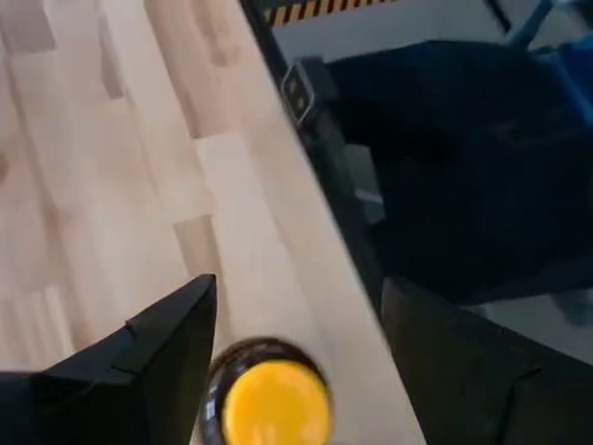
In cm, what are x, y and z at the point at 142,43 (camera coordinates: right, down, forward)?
(-14.4, -16.7, 36.5)

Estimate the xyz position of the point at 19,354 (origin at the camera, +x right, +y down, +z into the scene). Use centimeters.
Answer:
(-19.4, 9.2, 26.5)

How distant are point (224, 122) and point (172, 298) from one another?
29.7cm

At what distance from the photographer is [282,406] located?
0.584 feet

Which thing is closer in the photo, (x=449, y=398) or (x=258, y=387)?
(x=449, y=398)

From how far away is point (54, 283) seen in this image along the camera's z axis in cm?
28.4

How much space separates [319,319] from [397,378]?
7.9cm

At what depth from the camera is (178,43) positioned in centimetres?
37.5

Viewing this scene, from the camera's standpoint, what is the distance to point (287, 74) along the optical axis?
0.358 metres

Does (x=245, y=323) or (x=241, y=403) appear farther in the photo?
(x=245, y=323)

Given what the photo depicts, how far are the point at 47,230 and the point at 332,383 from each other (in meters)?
0.251

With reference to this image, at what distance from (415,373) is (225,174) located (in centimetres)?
28.2

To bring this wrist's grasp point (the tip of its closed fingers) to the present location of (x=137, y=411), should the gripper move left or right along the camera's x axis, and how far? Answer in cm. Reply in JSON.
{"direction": "left", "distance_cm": 2.6}

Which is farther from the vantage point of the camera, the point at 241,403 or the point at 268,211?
the point at 268,211

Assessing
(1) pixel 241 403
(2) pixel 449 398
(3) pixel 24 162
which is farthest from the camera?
(3) pixel 24 162

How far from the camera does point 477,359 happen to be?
0.067 metres

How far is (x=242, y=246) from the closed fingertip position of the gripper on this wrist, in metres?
0.225

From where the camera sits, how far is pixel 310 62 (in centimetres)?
34.0

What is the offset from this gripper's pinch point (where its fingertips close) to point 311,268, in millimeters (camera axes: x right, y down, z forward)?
(9, 19, 229)

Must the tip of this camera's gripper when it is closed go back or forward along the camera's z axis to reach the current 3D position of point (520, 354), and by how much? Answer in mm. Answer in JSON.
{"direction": "back", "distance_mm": 44}

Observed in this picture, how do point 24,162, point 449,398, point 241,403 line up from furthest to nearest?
point 24,162 → point 241,403 → point 449,398

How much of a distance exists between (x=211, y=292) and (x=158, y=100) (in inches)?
11.82

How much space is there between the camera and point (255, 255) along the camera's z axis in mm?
330

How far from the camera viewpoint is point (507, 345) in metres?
0.069

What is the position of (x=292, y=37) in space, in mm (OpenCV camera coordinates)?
(-5, -191, 415)

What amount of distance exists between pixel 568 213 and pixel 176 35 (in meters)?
0.516

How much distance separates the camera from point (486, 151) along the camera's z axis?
517 millimetres
